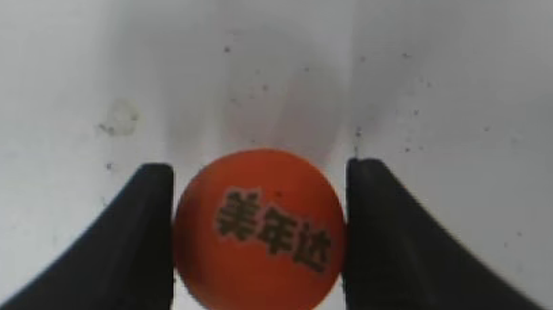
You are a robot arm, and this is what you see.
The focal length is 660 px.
camera to the cap at pixel (262,236) distance pls

0.104 m

